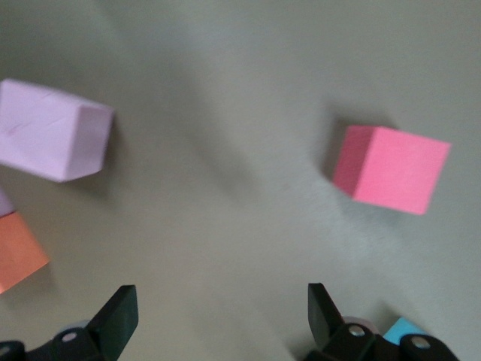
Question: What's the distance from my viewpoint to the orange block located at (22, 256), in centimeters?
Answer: Approximately 28.0 centimeters.

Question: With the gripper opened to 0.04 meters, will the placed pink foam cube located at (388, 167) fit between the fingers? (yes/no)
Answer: no

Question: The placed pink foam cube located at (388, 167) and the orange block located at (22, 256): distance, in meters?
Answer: roughly 0.341 meters

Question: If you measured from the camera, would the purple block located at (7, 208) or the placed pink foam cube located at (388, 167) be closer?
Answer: The placed pink foam cube is closer to the camera.

